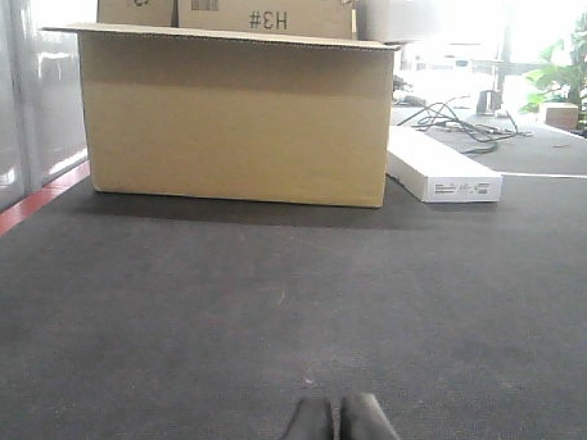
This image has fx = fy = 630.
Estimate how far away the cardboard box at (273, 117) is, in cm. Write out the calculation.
Physical span: about 44.5 cm
Edges: (85, 106), (387, 124)
Span in pixels = sqrt((387 - 85)^2 + (124 - 106)^2) = 303 px
Distance = focal length * physical span / span in pixels = 630 * 44.5 / 303 = 92.5 cm
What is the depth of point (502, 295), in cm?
68.3
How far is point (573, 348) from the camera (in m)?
0.570
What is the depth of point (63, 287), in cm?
64.0
